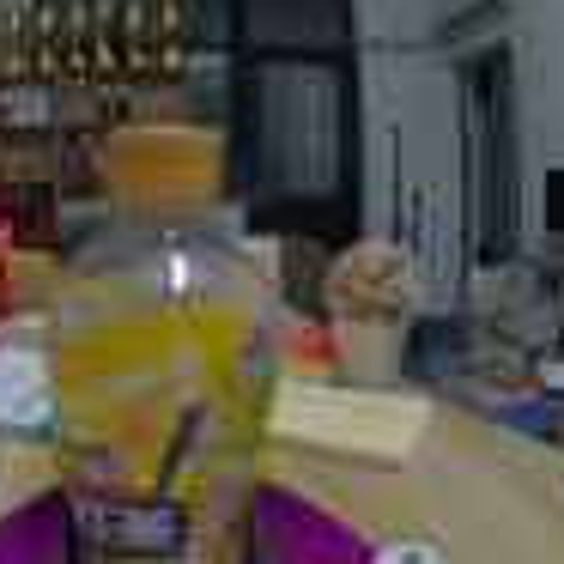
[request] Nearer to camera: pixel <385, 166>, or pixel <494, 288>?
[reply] pixel <494, 288>
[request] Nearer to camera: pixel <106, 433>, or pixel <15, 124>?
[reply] pixel <106, 433>
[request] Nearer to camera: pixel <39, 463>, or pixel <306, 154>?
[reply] pixel <39, 463>
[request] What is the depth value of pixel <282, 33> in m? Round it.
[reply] 3.5 m
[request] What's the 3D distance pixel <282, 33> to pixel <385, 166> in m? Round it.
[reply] 1.2 m
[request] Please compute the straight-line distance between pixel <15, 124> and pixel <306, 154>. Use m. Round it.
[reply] 2.0 m
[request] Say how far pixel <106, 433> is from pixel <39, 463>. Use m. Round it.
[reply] 0.3 m
